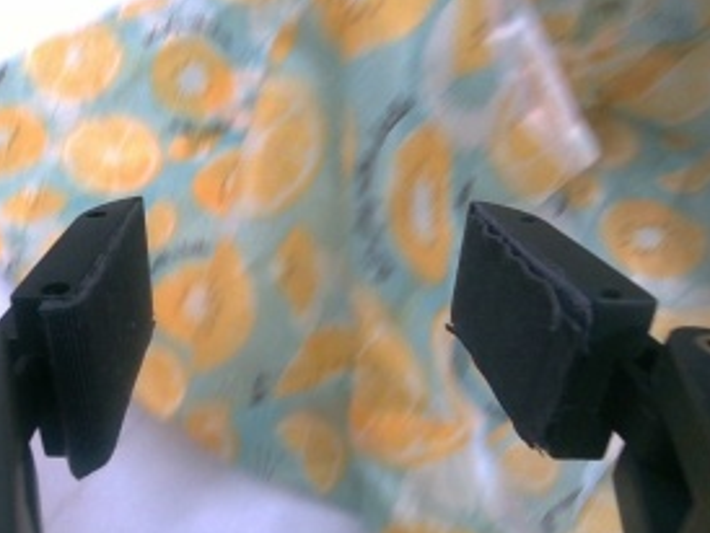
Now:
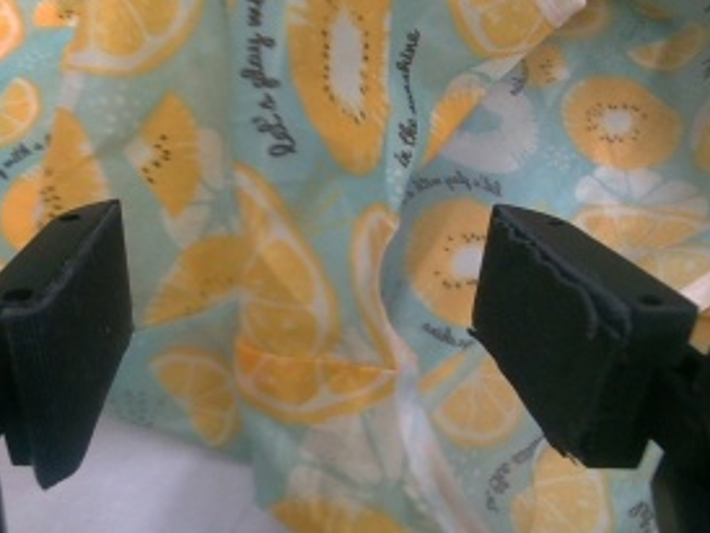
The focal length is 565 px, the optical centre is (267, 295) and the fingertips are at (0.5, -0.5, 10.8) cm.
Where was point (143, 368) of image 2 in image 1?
[270, 431]
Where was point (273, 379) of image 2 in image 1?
[378, 435]
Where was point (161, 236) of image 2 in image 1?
[290, 328]
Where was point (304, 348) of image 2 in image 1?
[401, 412]
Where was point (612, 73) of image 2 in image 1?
[641, 197]
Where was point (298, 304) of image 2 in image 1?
[395, 380]
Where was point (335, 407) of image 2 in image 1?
[426, 453]
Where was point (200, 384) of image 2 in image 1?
[313, 442]
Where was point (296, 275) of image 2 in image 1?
[393, 359]
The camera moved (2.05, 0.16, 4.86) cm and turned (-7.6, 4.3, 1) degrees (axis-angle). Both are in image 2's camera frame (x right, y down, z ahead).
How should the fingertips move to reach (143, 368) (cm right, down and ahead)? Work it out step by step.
Same point in image 1: (270, 431)
Lens distortion: small
Corrected for the turn = (270, 431) rotated by (7.6, -4.3, -1) degrees = (230, 354)
Disparity in x = 230 - 143 = 87 px
Pixels from centre = 230 - 267 = -37 px
Depth = (focal length · move right - pixels from centre · move ahead) / disparity = (565 · 2.05 - (-37) · 4.86) / 87 = (1158.25 - (-179.82)) / 87 = 1338.07 / 87 = 15.4 cm
Right of the camera = (x - centre x) · depth / focal length = (143 - 267) · 15.4 / 565 = -3.4 cm
Down from the camera = (y - centre y) · depth / focal length = (368 - 295) · 15.4 / 565 = 2.0 cm
From the fingertips = (right, down, depth) - fingertips = (-3.4, 2.0, 15.4) - (0.5, -0.5, 10.8) = (-3.9, 2.5, 4.6) cm
Would the fingertips close on that exact spot? no
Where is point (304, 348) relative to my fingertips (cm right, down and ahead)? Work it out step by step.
Same point in image 1: (401, 412)
Lens distortion: small
Corrected for the turn = (401, 412) rotated by (7.6, -4.3, -1) degrees = (356, 332)
Disparity in x = 356 - 304 = 52 px
Pixels from centre = 356 - 267 = 89 px
Depth = (focal length · move right - pixels from centre · move ahead) / disparity = (565 · 2.05 - 89 · 4.86) / 52 = (1158.25 - 432.54) / 52 = 725.71 / 52 = 14.0 cm
Right of the camera = (x - centre x) · depth / focal length = (304 - 267) · 14.0 / 565 = 0.9 cm
Down from the camera = (y - centre y) · depth / focal length = (348 - 295) · 14.0 / 565 = 1.3 cm
From the fingertips = (right, down, depth) - fingertips = (0.9, 1.3, 14.0) - (0.5, -0.5, 10.8) = (0.4, 1.8, 3.2) cm
Would the fingertips close on that exact spot? no
